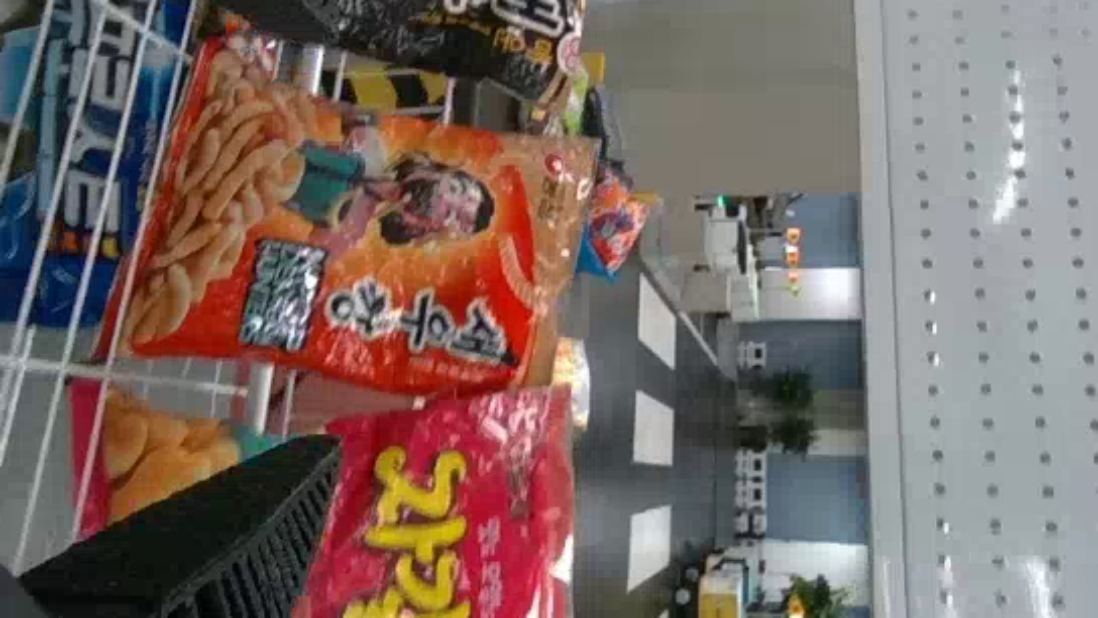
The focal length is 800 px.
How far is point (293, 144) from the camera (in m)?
0.400
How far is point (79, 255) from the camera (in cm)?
40.3
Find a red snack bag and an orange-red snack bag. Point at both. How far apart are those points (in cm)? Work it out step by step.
Red snack bag: pixel (432, 608), depth ~ 35.3 cm
Orange-red snack bag: pixel (366, 249), depth ~ 39.8 cm
Offset across the image ~ 16.6 cm
Depth offset = 39.8 - 35.3 = 4.5 cm
Straight-line distance = sqrt(offset across the image**2 + depth offset**2) = sqrt(16.6**2 + 4.5**2) = 17.2 cm
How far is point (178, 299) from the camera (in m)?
0.369
